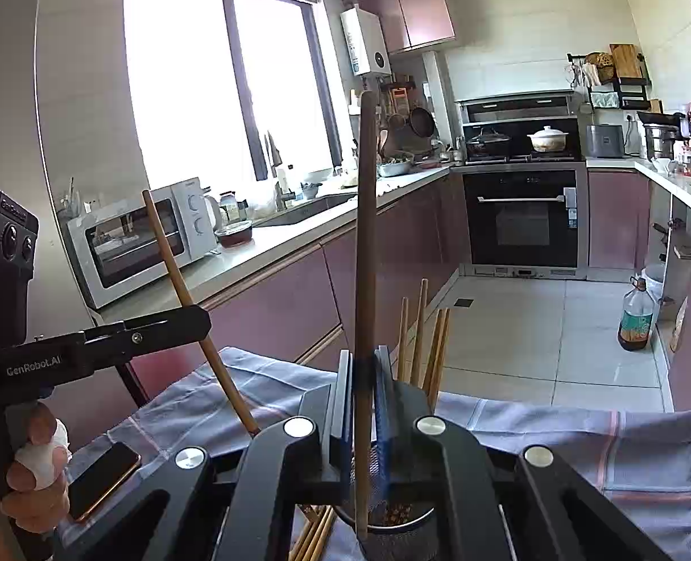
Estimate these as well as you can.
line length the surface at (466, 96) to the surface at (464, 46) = 0.43 meters
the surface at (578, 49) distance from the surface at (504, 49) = 0.58 meters
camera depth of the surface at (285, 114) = 1.93 meters
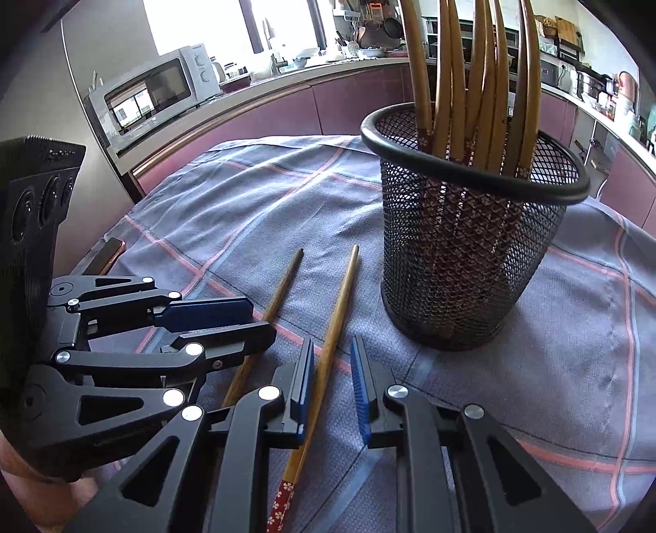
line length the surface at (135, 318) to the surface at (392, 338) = 0.14 meters
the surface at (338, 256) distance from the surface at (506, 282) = 0.11 meters
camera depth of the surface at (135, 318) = 0.10 meters
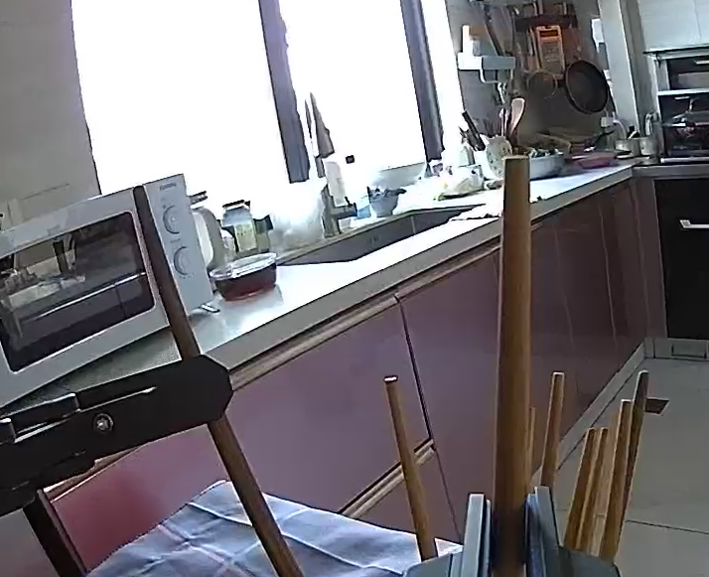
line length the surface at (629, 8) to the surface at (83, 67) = 2.20 meters
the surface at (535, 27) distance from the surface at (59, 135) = 2.06 meters
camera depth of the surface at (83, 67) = 1.33 meters
